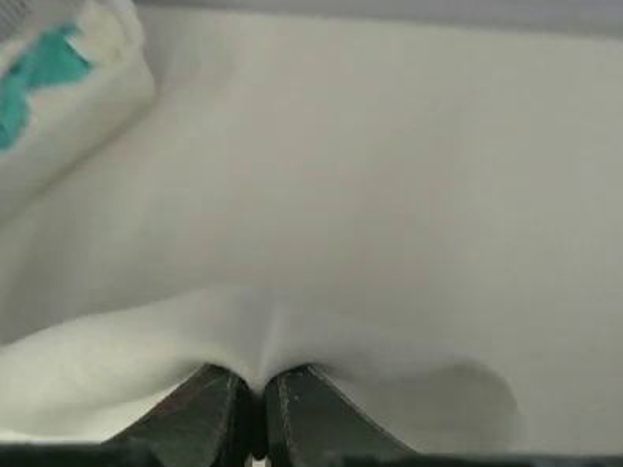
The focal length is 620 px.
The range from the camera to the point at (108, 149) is 72 cm.
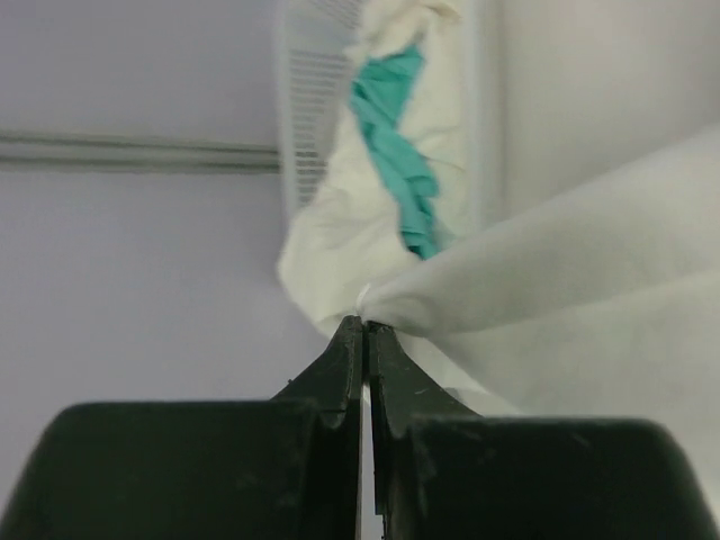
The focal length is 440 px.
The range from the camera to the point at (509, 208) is 43 cm.
